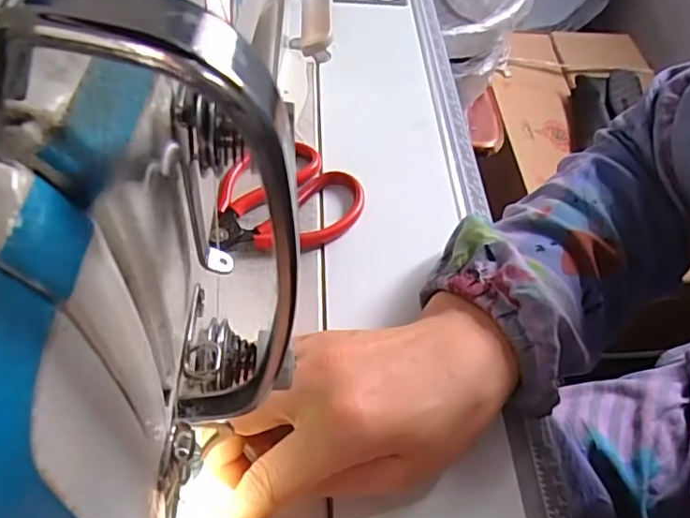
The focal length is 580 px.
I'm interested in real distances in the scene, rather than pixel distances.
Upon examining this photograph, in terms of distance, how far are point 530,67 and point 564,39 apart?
129 mm

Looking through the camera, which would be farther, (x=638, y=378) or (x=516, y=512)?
(x=638, y=378)

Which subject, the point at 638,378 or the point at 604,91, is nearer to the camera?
the point at 638,378

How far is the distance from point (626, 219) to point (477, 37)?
52.3 cm

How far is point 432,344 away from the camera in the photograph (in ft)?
0.879

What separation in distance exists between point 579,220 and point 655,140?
0.248ft

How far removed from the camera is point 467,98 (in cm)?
94.0

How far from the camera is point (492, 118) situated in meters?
1.036

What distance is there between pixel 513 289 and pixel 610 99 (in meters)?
0.947

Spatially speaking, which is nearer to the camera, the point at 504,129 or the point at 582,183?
the point at 582,183

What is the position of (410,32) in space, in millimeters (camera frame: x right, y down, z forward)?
(57, -199, 518)

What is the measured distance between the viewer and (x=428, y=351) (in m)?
0.263

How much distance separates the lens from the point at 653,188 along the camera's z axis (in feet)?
1.179

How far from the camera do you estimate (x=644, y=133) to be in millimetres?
375

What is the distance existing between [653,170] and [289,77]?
0.274 m

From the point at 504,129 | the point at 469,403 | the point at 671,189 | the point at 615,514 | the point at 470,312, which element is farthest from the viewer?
the point at 504,129

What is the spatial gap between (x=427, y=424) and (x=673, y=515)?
291 millimetres

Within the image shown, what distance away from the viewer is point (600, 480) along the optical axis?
1.391 ft

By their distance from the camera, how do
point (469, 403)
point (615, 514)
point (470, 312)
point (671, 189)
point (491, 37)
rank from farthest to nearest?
1. point (491, 37)
2. point (615, 514)
3. point (671, 189)
4. point (470, 312)
5. point (469, 403)

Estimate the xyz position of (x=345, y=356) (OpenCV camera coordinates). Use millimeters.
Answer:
(0, 43, 255)

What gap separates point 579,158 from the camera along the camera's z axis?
38.7 cm

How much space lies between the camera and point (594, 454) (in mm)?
437

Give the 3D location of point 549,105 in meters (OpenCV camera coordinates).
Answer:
(0.388, -0.292, 1.128)
